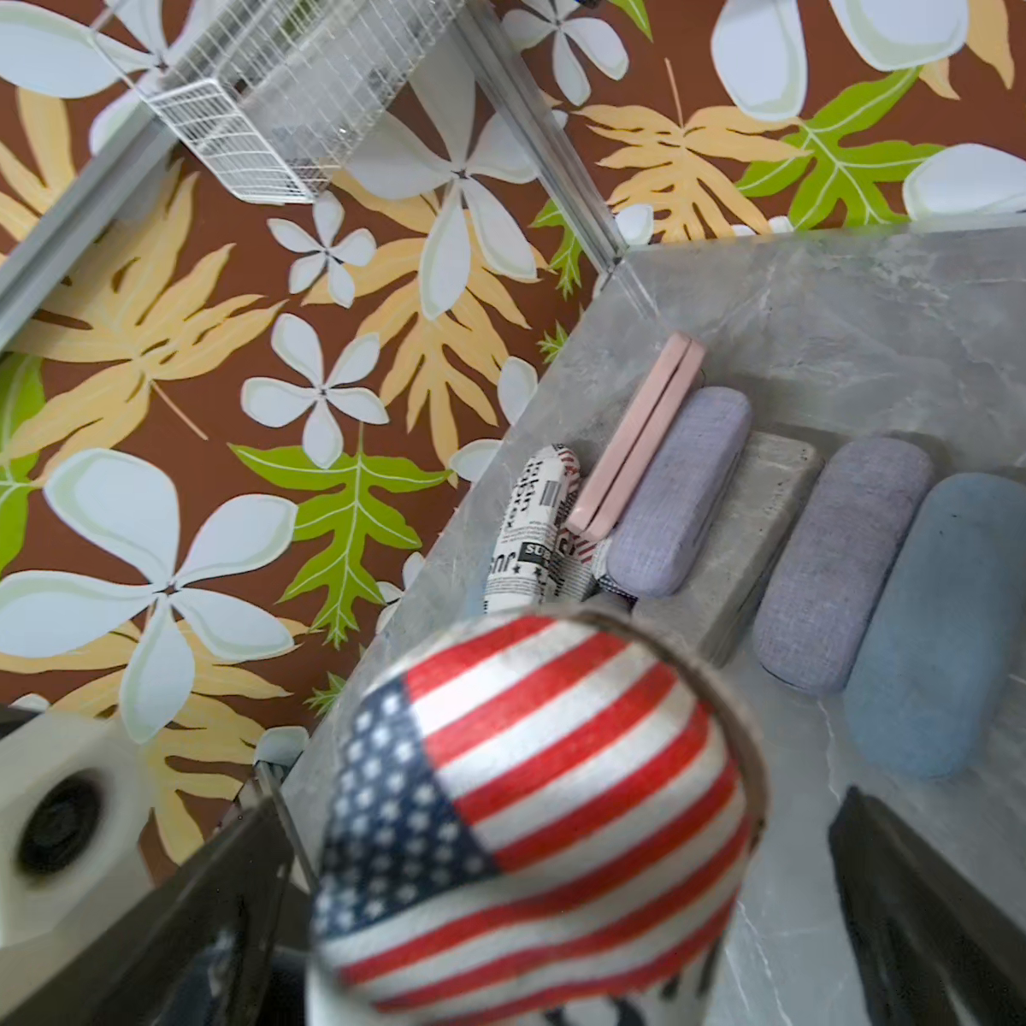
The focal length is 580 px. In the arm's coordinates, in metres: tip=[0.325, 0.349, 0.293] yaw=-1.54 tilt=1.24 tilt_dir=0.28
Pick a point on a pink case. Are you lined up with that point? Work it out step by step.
Pink case: at (673, 379)
Going straight down, the gripper lands at: (544, 840)
Error right in the picture ≈ -0.017 m, ignoring height (the point only appears right of the landing spot because of the viewpoint)
Error up in the picture ≈ 0.324 m
Picture right, in the arm's axes = (cos(yaw), sin(yaw)) = (cos(-1.54), sin(-1.54)) = (0.031, -1.000)
Picture up, in the arm's axes = (-sin(yaw), cos(yaw)) = (1.000, 0.031)
Move = error right × picture right + error up × picture up = -0.017 × (0.031, -1.000) + 0.324 × (1.000, 0.031) = (0.323, 0.027) m
Goal = tip + move = (0.325, 0.349) + (0.323, 0.027) = (0.648, 0.376) m
Length of the move = √(0.323² + 0.027²) = 0.324 m
Lined up (within 0.02 m)? 0.324 ≥ 0.02, so no
